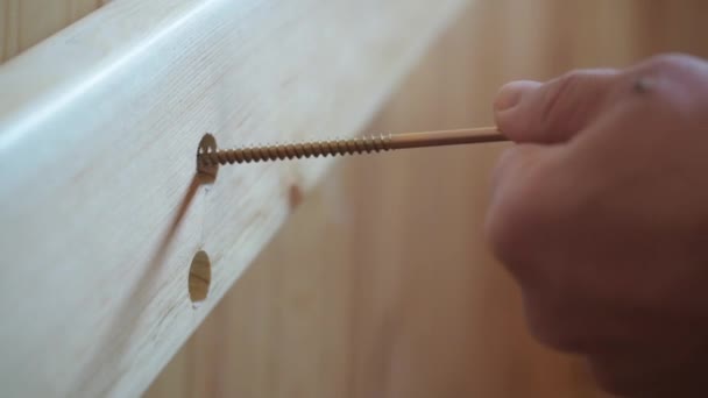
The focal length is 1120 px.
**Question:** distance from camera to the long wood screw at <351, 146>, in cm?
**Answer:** 33.7

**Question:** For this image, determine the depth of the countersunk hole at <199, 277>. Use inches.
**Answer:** 14.3

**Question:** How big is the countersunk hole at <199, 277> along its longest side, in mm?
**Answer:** 18

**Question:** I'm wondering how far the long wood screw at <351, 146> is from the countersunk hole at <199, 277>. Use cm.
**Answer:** 7.0

